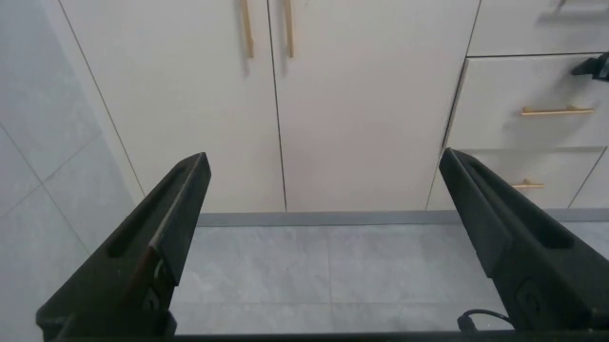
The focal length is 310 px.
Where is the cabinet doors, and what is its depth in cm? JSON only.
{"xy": [362, 104], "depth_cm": 74.3}
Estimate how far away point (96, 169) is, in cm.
74.6
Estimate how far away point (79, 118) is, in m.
0.691
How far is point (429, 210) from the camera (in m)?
0.952
